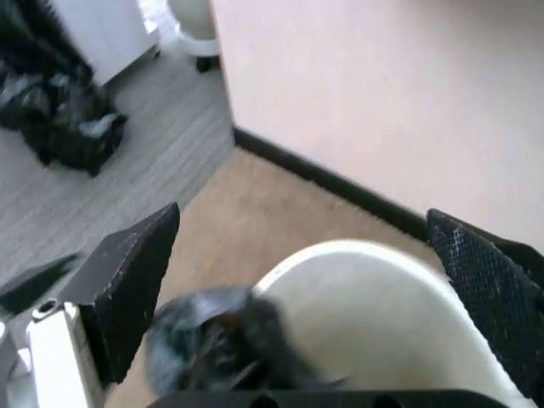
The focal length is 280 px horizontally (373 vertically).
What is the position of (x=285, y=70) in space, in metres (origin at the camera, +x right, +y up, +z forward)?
(0.035, 0.220, 0.602)

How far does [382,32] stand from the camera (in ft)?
1.442

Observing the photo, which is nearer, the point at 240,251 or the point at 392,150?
the point at 392,150

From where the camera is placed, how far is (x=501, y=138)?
16.12 inches

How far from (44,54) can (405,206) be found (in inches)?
41.86

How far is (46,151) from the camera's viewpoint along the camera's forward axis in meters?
0.843

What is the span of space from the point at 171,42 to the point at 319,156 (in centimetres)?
97.8

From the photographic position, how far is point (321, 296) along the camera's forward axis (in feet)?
1.092

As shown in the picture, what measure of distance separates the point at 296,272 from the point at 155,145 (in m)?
0.738

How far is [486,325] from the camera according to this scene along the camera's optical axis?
0.282ft

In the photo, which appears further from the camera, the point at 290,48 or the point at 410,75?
the point at 290,48

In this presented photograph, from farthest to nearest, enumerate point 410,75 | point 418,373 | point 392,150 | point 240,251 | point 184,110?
point 184,110
point 240,251
point 392,150
point 410,75
point 418,373

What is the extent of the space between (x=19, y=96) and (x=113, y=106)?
0.251 m

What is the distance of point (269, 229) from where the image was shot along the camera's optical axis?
671 millimetres

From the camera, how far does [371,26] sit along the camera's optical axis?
0.446m

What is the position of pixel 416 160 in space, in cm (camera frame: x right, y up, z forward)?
(27.6, 6.2, 51.5)

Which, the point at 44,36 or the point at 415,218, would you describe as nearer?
the point at 415,218

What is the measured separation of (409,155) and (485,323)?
486mm

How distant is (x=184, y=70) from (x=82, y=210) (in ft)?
1.935

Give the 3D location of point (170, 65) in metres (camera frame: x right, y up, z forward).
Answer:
(-0.423, 0.448, 1.178)

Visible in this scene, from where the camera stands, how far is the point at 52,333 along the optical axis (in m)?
0.061

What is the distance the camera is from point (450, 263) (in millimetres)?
103

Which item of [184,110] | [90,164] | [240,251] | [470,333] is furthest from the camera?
[184,110]
